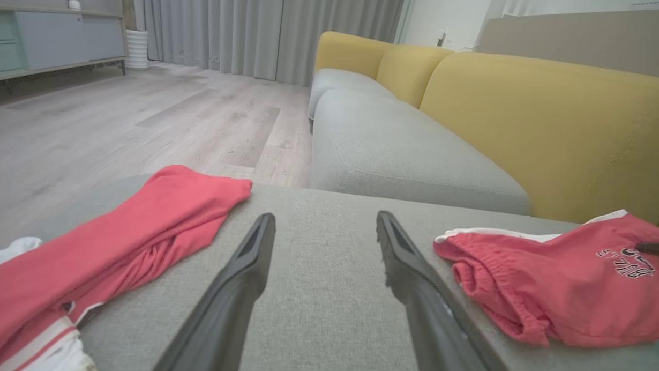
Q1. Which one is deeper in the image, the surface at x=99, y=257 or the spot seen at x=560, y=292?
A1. spot seen at x=560, y=292

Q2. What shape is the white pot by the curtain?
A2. Roughly cylindrical, with ridged sides

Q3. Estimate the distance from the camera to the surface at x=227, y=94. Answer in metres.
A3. 2.44

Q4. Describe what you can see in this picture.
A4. Your two dark gripper fingers reach over a grey cushioned surface with red and white clothes on either side, with a yellow and grey sofa, a pale wood-look floor and grey curtains beyond.

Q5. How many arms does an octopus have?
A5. An octopus has eight arms.

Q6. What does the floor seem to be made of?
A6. It seems to be made of pale wood or wood-look planks.

